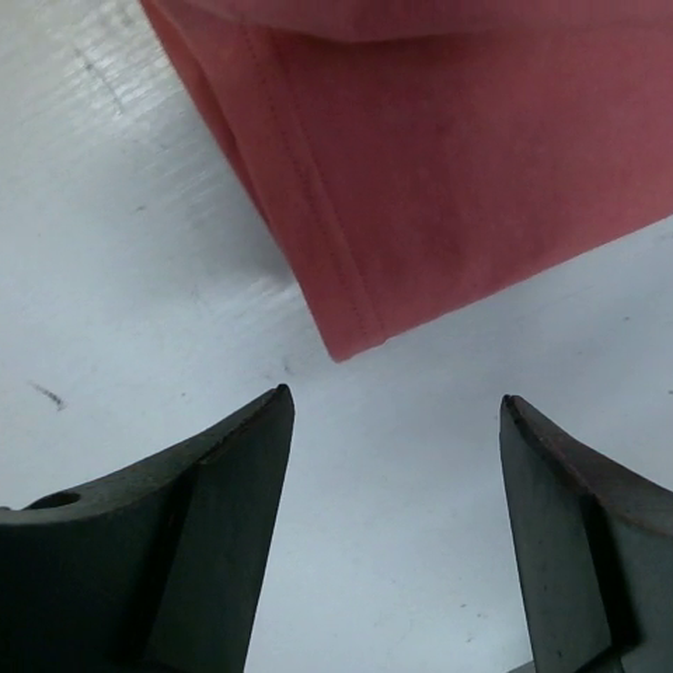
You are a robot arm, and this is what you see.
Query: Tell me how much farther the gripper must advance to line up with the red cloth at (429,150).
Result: 61mm
